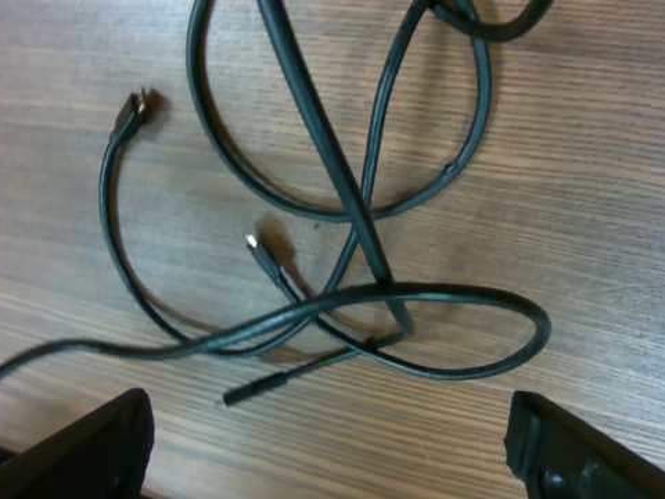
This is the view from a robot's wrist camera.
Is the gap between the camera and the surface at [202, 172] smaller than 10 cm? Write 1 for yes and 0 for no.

0

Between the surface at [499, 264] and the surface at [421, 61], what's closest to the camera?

the surface at [421, 61]

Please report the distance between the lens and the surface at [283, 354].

28.4 cm

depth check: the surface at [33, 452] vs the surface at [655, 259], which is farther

the surface at [655, 259]

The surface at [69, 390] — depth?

37.6 cm

